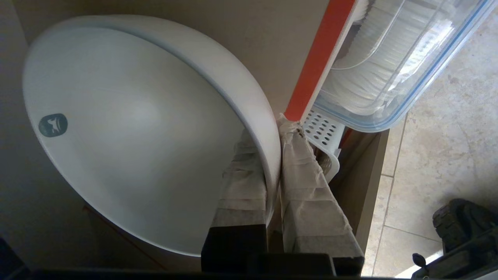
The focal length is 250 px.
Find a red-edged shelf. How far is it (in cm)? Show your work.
Position in the image: (318, 58)
Edges: (308, 54), (332, 63)
Span in the image = sqrt((332 - 308)**2 + (63 - 54)**2) = 26 px
Actual span ~ 1.2 cm
Depth = focal length * actual span / span in the image = 250 * 1.2 / 26 = 11.5 cm
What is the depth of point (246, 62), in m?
0.136
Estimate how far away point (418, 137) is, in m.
0.587
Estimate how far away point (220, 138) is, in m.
0.160
